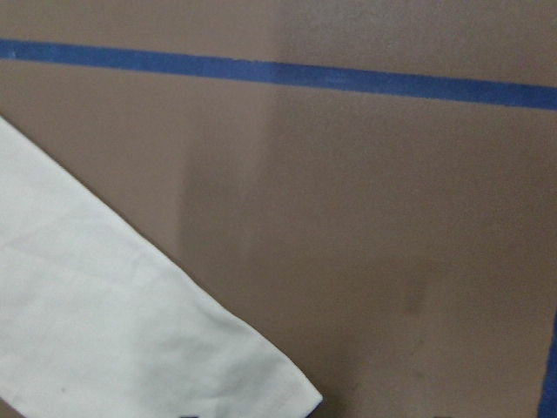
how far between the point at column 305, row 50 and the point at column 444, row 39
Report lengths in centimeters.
approx 6.4 cm

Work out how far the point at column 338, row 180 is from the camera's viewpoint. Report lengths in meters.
I'd say 0.198 m.

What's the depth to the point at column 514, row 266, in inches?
Looks like 7.6 in.

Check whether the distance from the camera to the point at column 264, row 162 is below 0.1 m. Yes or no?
no

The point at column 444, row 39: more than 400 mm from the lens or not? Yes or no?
no

